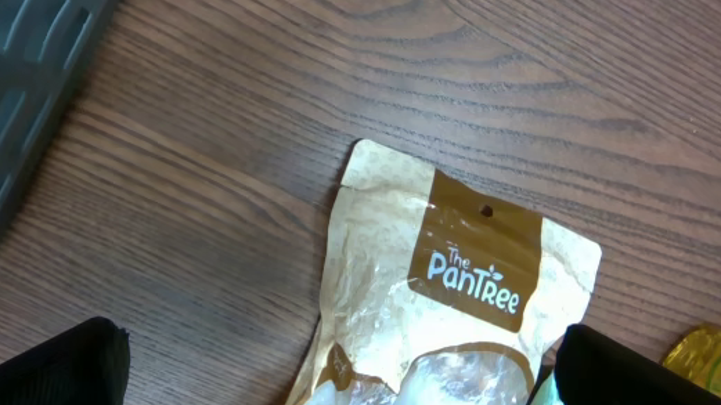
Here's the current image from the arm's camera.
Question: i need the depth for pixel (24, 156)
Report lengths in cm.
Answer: 19.3 cm

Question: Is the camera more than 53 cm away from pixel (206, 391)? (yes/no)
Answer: no

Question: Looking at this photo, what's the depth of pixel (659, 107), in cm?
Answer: 25.9 cm

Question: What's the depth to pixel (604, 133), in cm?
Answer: 25.6 cm

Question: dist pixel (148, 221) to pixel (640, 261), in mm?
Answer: 274 mm

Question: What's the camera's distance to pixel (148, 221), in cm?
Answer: 22.4 cm

